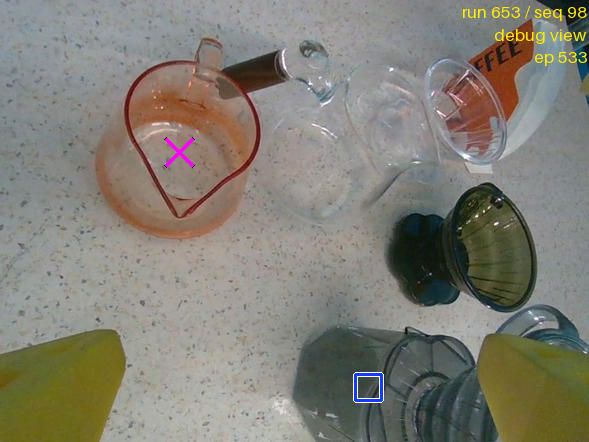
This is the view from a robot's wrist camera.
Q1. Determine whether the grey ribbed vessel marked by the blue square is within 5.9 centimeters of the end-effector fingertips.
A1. no

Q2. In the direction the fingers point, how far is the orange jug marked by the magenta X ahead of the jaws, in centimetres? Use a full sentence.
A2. Counting only the direction the gripper points, the orange jug marked by the magenta X is ahead of the jaw tips by 20.3 centimeters.

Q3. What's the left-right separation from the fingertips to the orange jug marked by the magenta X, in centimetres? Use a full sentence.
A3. Laterally, the orange jug marked by the magenta X lies away from the gripper tips by 9.4 centimeters to the left.

